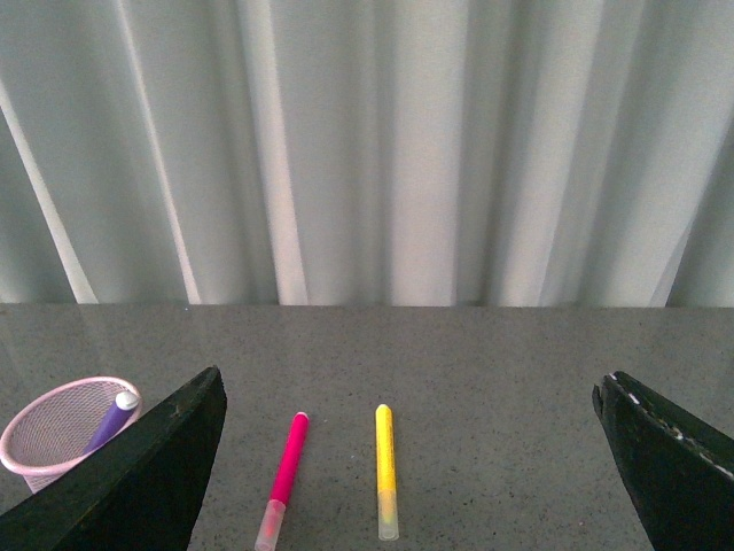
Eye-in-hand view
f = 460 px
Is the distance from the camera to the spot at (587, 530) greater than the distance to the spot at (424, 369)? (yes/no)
no
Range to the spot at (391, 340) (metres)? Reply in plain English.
Estimated at 0.583 metres.
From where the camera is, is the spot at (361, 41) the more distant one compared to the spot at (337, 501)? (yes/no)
yes
